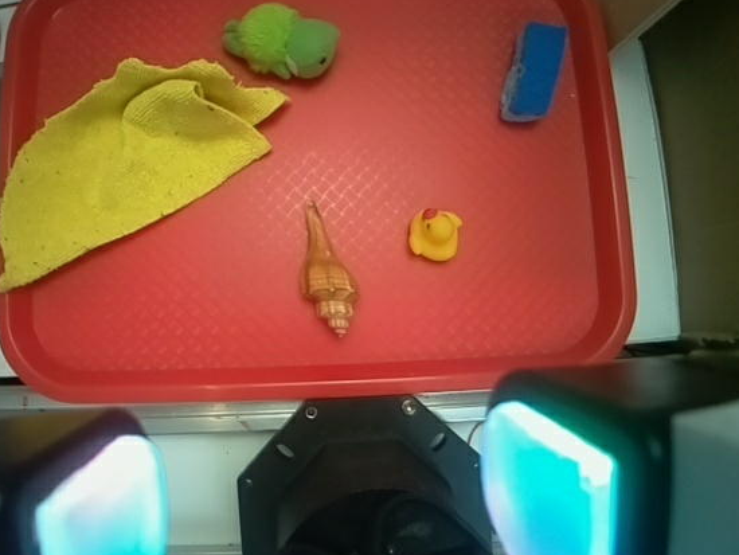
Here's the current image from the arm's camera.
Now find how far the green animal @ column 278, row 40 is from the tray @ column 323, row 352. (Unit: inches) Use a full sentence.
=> The tray @ column 323, row 352 and the green animal @ column 278, row 40 are 7.7 in apart.
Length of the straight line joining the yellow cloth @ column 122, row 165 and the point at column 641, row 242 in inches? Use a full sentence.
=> The segment joining the yellow cloth @ column 122, row 165 and the point at column 641, row 242 has a length of 13.9 in.
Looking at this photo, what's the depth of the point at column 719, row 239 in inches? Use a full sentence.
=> The point at column 719, row 239 is at a depth of 11.1 in.
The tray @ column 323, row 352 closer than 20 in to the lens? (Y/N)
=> Y
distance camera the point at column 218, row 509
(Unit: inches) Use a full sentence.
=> The image puts the point at column 218, row 509 at a depth of 10.7 in.
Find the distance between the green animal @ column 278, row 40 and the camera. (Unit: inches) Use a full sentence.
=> The green animal @ column 278, row 40 lies at roughly 10.4 in from the camera.
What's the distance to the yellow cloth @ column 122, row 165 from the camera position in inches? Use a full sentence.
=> The distance between the lens and the yellow cloth @ column 122, row 165 is 10.5 in.
